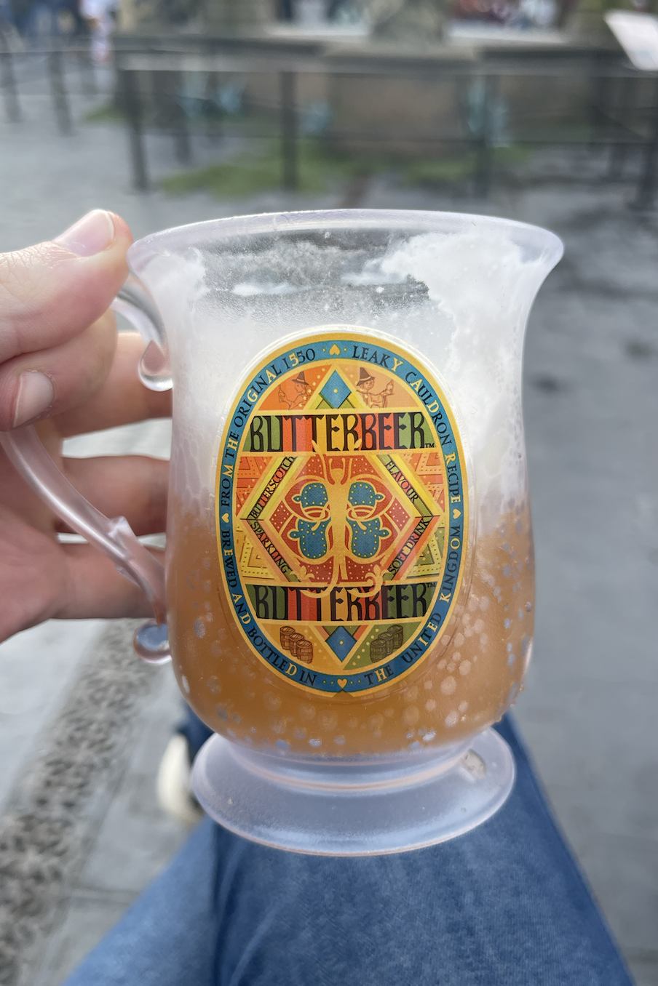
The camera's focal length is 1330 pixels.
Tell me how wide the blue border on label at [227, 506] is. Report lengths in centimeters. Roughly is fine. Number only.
5
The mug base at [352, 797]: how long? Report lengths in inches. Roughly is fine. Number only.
3
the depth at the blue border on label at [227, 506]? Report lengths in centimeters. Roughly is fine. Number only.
30
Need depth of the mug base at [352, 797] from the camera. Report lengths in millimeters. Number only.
316
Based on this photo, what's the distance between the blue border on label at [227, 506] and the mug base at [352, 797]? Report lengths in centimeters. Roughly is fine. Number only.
8
